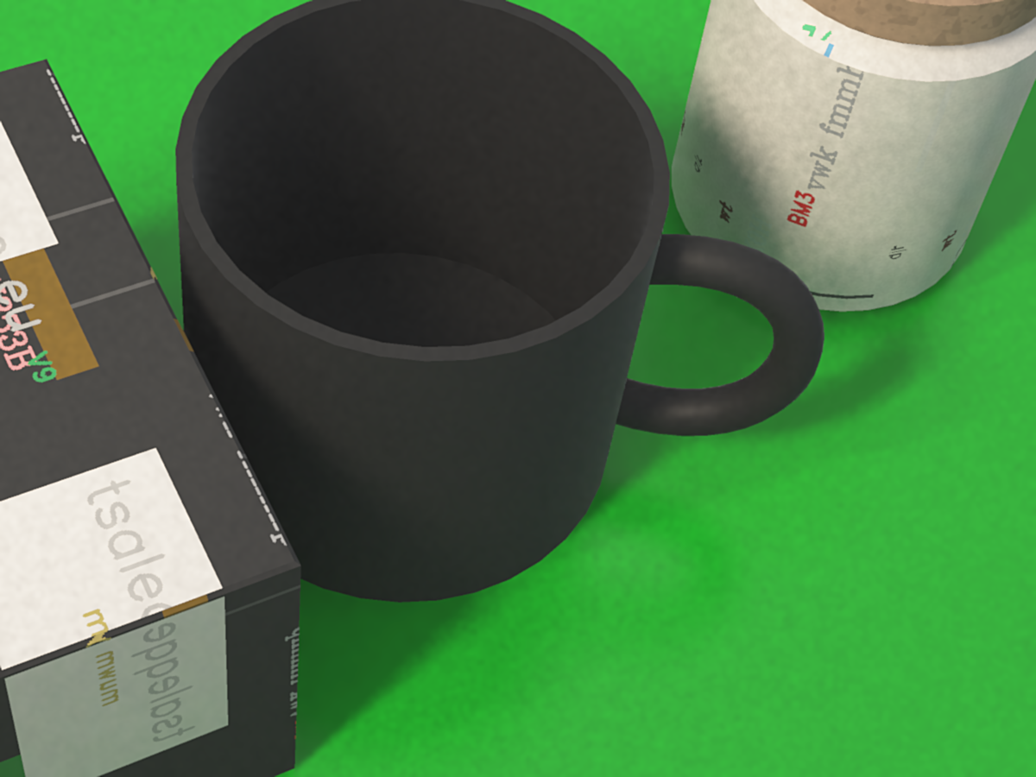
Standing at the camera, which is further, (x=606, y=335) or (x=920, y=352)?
(x=920, y=352)

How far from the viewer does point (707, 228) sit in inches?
18.99

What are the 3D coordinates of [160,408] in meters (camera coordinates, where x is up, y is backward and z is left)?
(-0.003, -0.361, 0.061)

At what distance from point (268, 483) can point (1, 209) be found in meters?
0.074

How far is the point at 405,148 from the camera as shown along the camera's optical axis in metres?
0.453

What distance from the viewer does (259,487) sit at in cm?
35.4

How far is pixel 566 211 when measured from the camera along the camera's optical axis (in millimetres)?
447

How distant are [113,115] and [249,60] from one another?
106 millimetres

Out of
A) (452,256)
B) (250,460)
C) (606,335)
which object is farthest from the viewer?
(452,256)

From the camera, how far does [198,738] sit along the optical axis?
0.379 metres

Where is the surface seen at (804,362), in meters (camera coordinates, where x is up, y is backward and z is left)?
(0.005, -0.416, -0.056)

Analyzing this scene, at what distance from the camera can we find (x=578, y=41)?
1.355ft

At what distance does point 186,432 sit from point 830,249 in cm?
16.8

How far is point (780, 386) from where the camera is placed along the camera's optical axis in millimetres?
423

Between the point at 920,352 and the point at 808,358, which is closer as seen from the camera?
the point at 808,358

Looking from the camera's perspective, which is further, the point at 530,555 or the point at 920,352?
the point at 920,352

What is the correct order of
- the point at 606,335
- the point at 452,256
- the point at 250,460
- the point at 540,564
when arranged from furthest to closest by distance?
the point at 452,256, the point at 540,564, the point at 250,460, the point at 606,335

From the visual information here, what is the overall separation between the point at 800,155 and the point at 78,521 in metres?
0.179

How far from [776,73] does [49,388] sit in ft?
0.541

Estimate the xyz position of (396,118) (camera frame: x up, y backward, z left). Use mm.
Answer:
(57, -444, 25)

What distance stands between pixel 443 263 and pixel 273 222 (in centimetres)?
4.5

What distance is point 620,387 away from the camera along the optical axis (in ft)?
1.376

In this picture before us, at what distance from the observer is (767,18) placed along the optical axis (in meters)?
0.427
